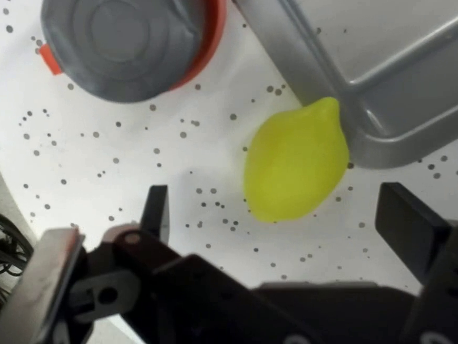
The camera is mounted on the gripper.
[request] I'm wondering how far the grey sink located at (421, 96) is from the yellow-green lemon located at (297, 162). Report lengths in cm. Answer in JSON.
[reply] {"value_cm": 7.1}
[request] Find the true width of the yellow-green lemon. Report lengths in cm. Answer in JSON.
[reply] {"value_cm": 4.3}
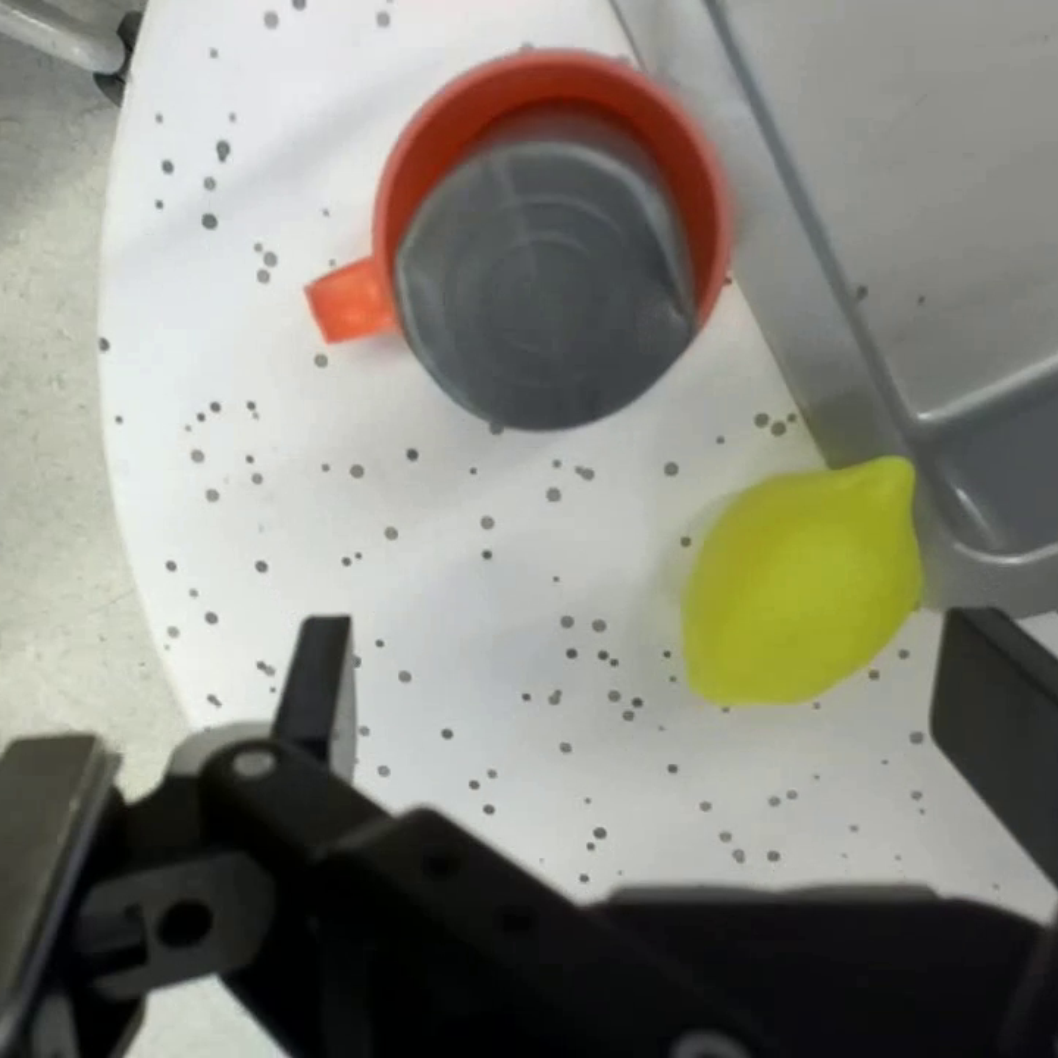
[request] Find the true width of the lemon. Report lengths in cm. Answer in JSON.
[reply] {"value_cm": 4.5}
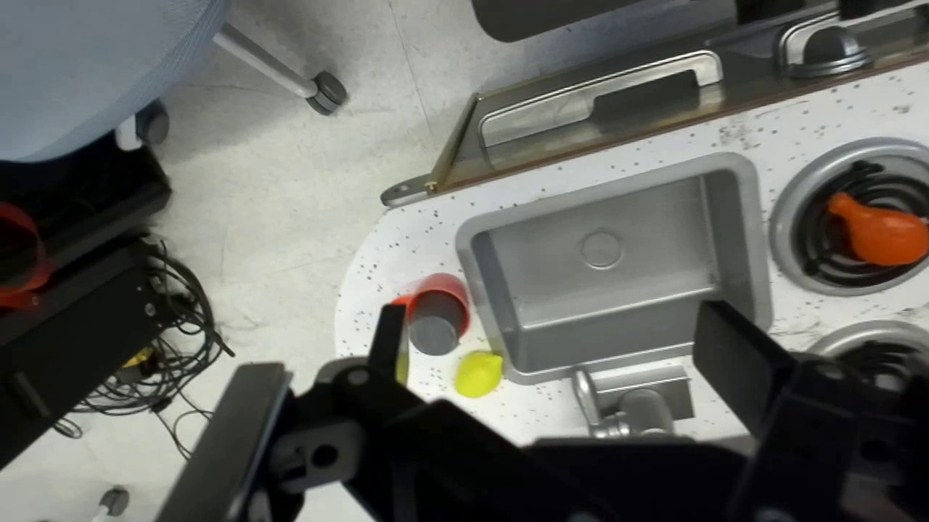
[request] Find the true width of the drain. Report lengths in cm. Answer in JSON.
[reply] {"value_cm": 4.1}
